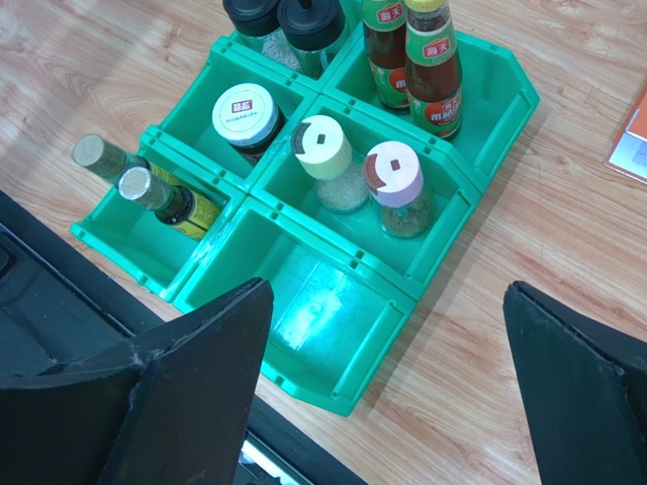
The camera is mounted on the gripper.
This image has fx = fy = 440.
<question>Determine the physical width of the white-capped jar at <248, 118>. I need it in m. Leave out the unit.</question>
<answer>0.064</answer>
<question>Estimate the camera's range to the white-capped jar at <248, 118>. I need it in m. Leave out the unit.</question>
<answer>0.404</answer>
